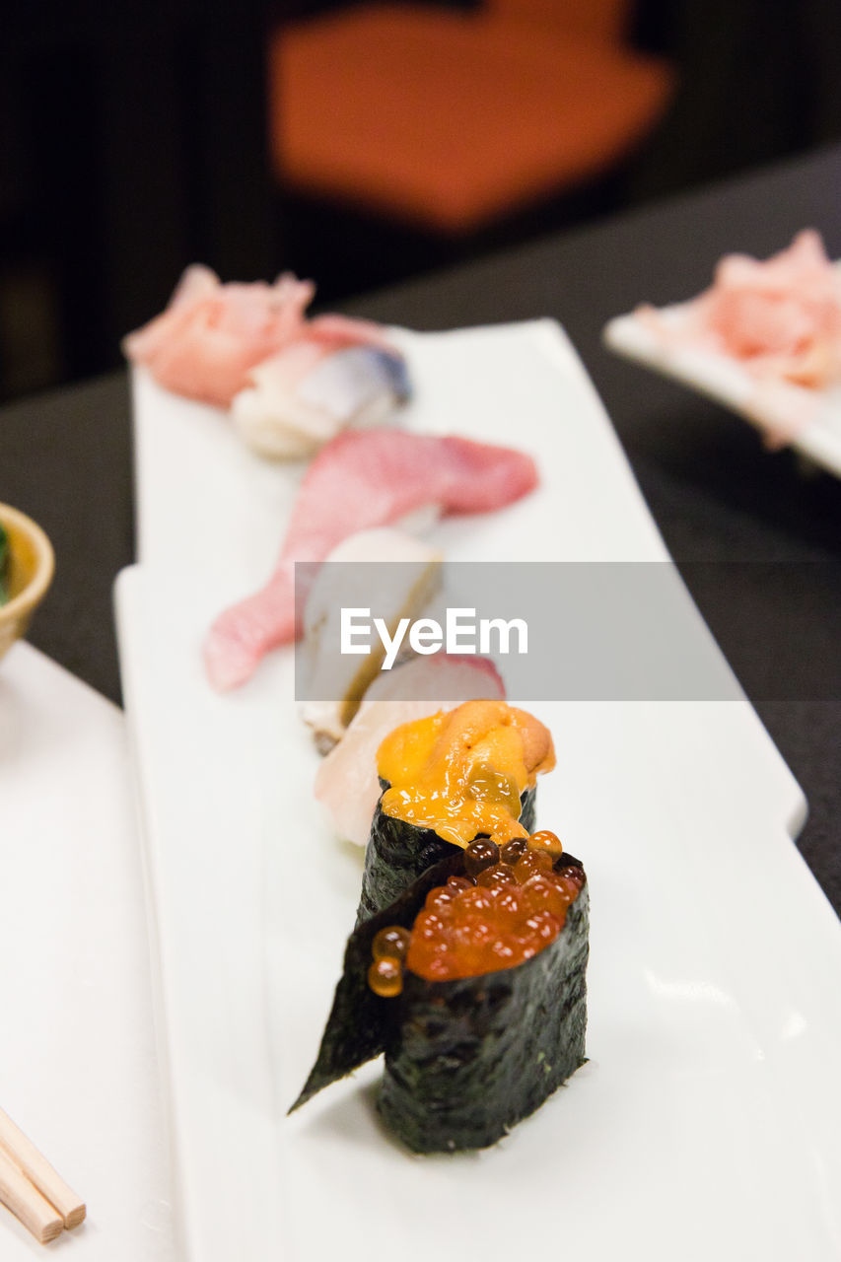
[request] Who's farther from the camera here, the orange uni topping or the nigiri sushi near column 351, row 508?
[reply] the nigiri sushi
